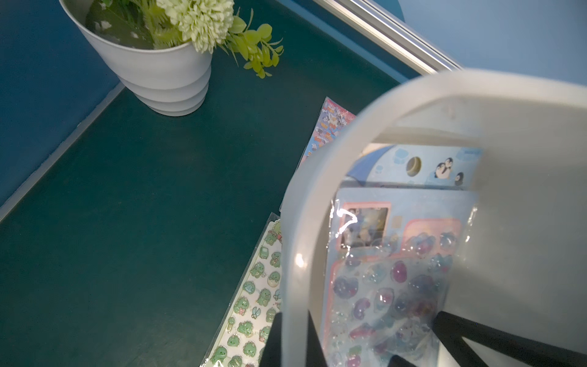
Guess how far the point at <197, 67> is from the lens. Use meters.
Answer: ~0.225m
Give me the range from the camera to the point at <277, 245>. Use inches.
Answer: ~11.1in
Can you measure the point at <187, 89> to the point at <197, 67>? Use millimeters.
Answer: ~30mm
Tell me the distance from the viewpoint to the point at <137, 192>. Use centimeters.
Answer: ~25.5cm
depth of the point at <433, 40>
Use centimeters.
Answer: ~35.8cm
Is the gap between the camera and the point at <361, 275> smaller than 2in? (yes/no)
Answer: no
